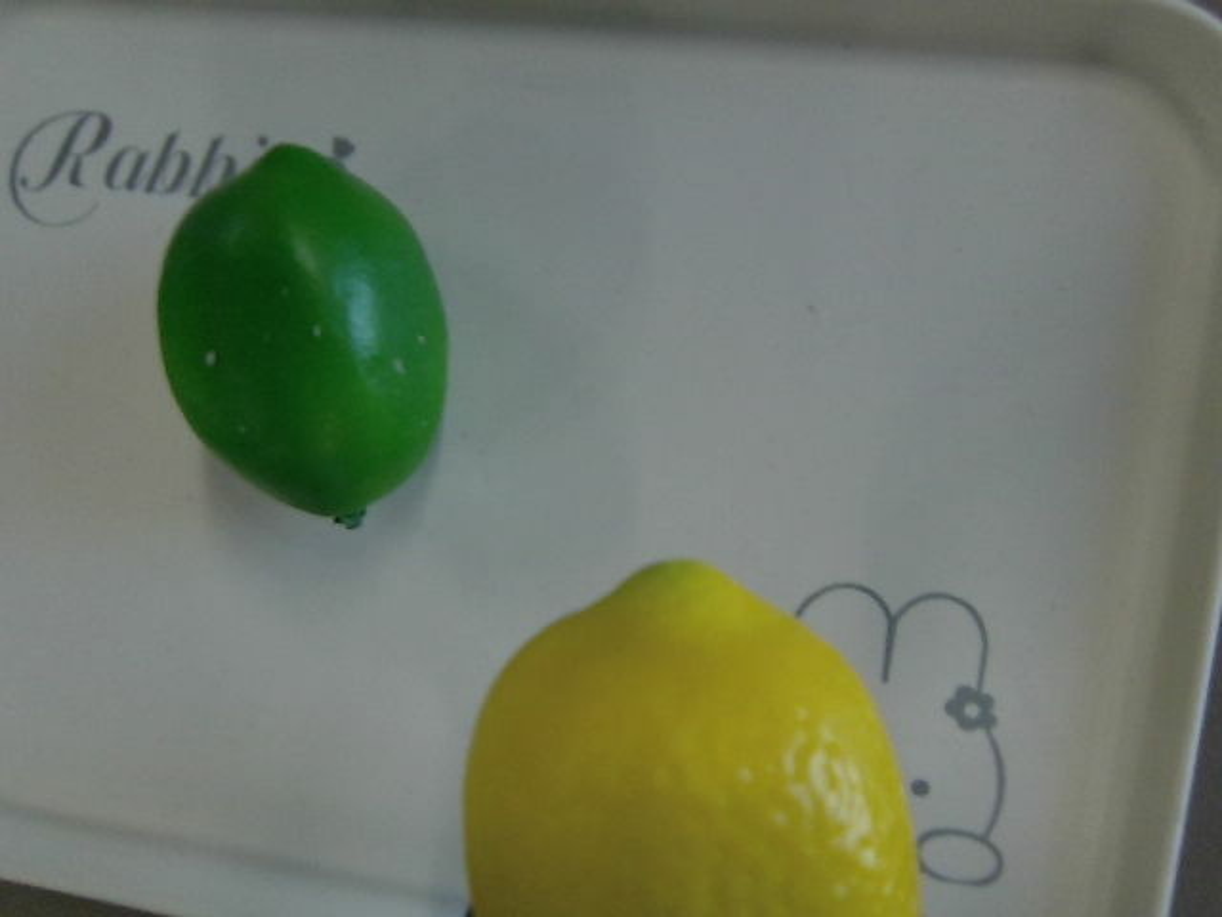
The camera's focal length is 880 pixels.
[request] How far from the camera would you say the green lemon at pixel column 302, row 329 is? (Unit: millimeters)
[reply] 157
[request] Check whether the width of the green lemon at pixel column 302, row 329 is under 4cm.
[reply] No.
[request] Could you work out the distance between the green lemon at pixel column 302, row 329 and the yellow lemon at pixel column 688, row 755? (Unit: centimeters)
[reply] 9.8
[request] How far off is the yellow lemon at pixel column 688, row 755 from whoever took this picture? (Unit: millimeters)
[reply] 126
